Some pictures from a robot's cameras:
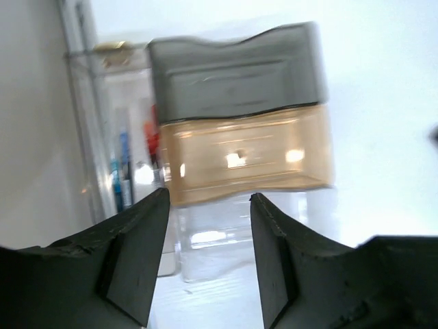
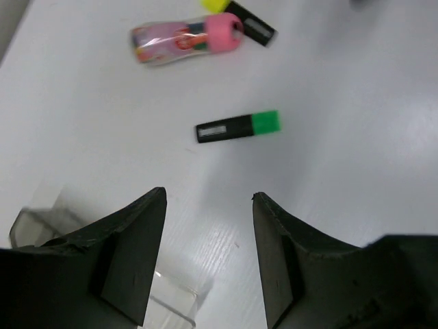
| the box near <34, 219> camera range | 326 millimetres |
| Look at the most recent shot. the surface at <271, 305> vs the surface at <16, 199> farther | The surface at <16, 199> |
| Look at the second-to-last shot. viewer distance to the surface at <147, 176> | 317 millimetres |
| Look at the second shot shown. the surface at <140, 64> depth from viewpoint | 364 millimetres |
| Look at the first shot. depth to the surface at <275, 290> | 82 millimetres |
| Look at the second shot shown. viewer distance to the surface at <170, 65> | 359 millimetres |
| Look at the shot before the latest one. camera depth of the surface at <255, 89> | 316 millimetres |
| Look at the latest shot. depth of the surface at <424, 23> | 323 millimetres |
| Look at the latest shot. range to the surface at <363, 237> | 320 millimetres |
